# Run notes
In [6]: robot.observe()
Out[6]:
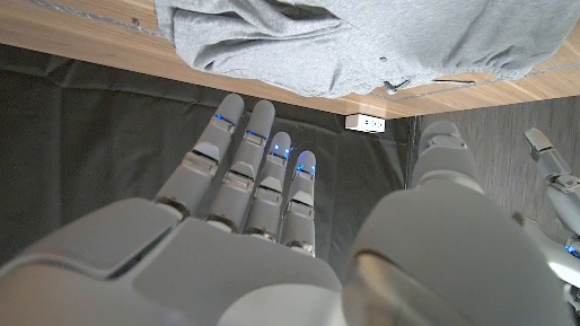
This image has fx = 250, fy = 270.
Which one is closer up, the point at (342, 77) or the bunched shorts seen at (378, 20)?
The bunched shorts seen at (378, 20).
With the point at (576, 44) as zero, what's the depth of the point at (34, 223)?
15.1 cm.
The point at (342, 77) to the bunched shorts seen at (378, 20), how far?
18.8 cm.
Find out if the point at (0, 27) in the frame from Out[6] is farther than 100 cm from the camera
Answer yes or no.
No.
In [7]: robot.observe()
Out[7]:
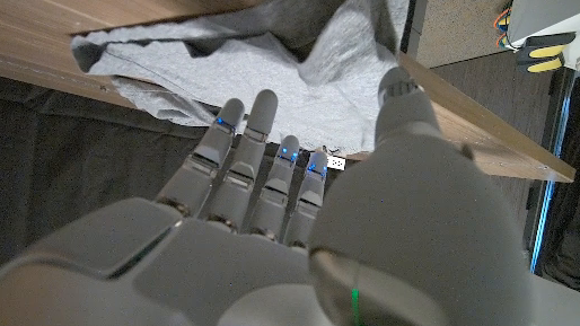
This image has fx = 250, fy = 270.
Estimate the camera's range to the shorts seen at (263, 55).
17.8 cm.
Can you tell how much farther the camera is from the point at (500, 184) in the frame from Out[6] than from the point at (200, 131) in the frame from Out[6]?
103.4 cm.
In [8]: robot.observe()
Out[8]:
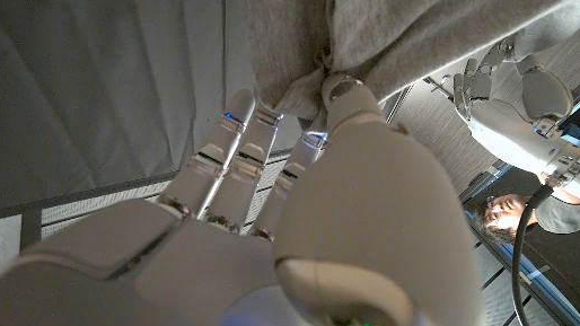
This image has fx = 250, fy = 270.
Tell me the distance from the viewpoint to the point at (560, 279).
155.6 cm.
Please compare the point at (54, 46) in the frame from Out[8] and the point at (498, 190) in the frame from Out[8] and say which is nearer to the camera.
The point at (54, 46) in the frame from Out[8].
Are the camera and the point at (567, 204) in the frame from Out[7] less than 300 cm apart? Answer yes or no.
Yes.
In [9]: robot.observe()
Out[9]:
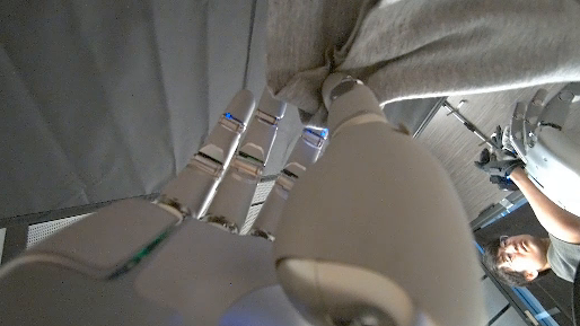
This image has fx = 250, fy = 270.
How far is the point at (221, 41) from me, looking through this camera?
47.3 cm.
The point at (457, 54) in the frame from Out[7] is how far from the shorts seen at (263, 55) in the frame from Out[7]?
216.4 cm.
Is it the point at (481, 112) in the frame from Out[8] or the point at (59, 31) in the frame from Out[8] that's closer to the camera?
The point at (481, 112) in the frame from Out[8].
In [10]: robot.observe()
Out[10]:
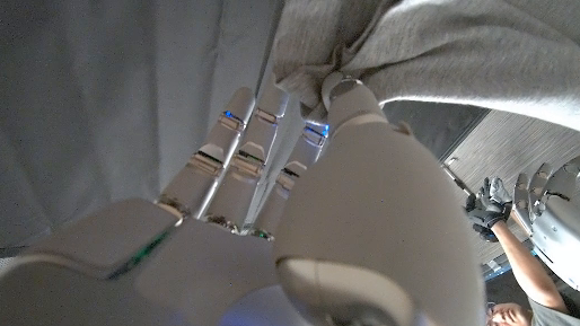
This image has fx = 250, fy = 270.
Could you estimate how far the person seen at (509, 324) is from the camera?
119.3 cm.
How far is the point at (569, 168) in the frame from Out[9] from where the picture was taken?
29.3 cm.
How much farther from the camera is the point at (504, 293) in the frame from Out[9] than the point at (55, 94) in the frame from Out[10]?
130.1 cm.
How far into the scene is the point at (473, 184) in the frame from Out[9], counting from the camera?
180.6 cm.
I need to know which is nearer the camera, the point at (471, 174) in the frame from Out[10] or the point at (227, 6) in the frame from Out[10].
The point at (227, 6) in the frame from Out[10].
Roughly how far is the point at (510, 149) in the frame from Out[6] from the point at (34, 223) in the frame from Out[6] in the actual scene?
233.5 cm.
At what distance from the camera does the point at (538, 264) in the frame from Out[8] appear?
161.3 cm.
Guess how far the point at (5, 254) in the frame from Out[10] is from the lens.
49.1 cm.
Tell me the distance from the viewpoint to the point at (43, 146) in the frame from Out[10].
38.1 cm.
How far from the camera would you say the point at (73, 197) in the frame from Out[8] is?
66.0 cm.
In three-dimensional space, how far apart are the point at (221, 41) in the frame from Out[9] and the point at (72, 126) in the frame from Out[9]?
31.7 cm.
